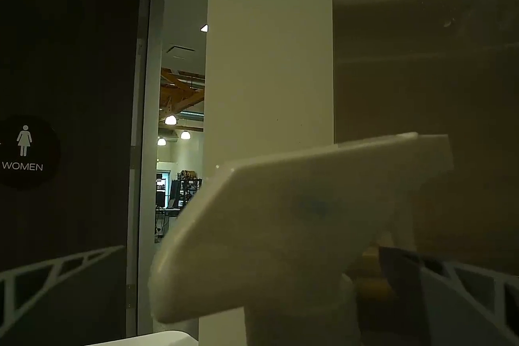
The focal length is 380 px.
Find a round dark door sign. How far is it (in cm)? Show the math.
Pixel: (22, 142)
Edge pixels: (7, 117), (37, 186)
Span in pixels = sqrt((37 - 7)**2 + (186 - 117)**2) = 75 px
Physical span ~ 30.2 cm
Distance from the camera = focal length * physical span / span in pixels = 380 * 30.2 / 75 = 153.0 cm
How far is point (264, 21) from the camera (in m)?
0.406
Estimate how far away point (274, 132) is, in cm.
37.7
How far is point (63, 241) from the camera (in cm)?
156.1
